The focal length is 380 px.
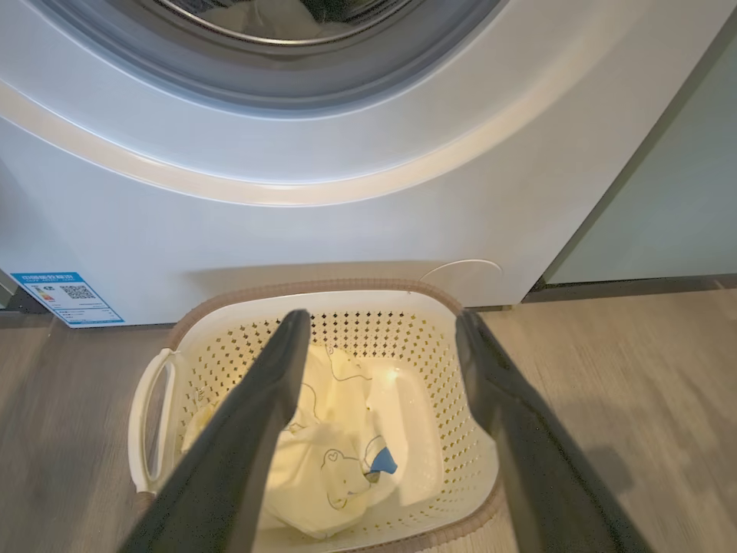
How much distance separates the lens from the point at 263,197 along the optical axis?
0.32m

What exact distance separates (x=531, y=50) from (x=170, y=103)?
0.825ft

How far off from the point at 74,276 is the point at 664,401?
727mm

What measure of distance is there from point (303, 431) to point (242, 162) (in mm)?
246

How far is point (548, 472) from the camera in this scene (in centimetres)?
6.0

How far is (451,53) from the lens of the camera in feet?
0.82

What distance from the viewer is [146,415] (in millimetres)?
292

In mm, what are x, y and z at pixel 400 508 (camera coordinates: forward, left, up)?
(346, -29, -214)

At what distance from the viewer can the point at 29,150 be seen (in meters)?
0.26

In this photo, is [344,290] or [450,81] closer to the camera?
[450,81]

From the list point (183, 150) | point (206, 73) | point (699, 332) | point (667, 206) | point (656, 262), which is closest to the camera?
point (206, 73)

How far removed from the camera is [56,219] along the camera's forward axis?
1.046 ft

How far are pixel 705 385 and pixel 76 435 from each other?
2.688 feet

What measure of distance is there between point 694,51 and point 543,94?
0.10 meters

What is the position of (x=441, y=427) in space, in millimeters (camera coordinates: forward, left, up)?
(397, -76, -160)

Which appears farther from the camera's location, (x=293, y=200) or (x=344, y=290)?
(x=344, y=290)

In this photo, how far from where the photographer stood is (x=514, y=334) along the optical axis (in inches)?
20.87

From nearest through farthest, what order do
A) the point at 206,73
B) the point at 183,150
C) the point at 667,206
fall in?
the point at 206,73 < the point at 183,150 < the point at 667,206

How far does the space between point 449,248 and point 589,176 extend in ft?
0.48

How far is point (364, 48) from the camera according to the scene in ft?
0.81

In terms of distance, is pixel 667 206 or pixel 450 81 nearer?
pixel 450 81

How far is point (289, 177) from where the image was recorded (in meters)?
0.32

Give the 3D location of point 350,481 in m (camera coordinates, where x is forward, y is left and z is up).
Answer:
(0.348, 0.016, -0.188)
